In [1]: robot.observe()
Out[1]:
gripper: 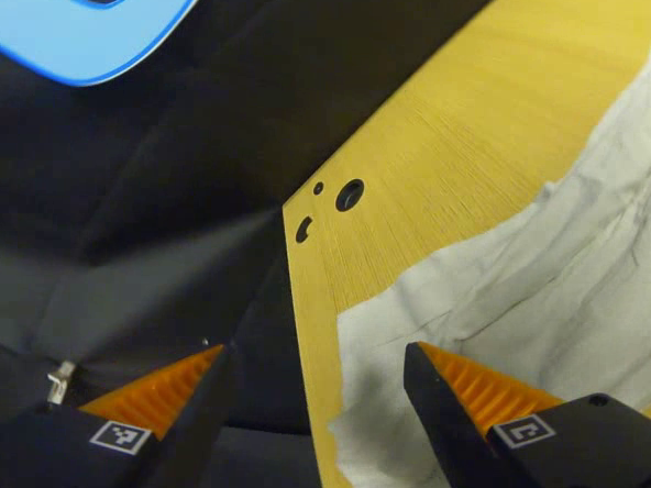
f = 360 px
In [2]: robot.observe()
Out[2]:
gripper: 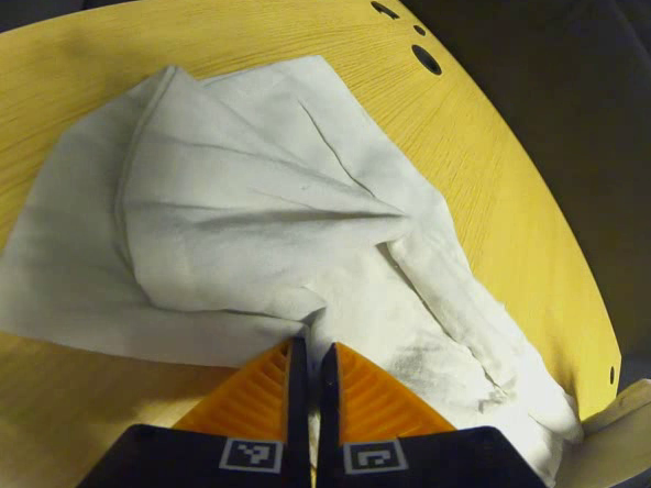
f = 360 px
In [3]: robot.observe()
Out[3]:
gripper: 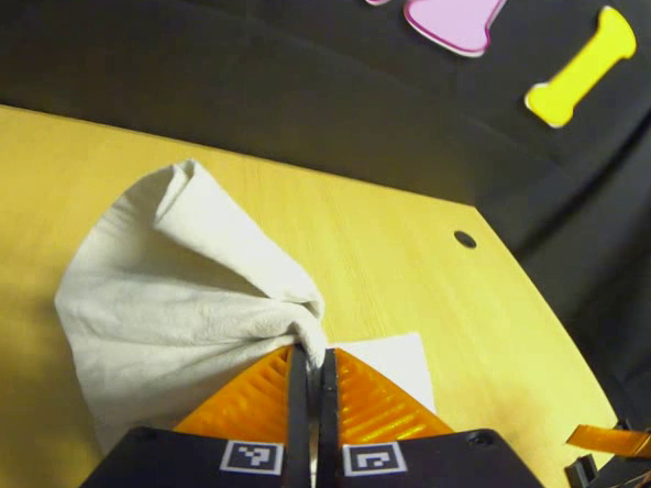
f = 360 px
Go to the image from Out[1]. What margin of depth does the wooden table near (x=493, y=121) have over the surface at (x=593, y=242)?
153 millimeters
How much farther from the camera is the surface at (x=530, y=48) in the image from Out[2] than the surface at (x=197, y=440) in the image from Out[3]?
287 millimeters
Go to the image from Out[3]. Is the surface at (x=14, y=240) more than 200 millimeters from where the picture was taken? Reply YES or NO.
YES
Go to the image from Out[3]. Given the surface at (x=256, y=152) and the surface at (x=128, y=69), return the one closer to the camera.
The surface at (x=128, y=69)
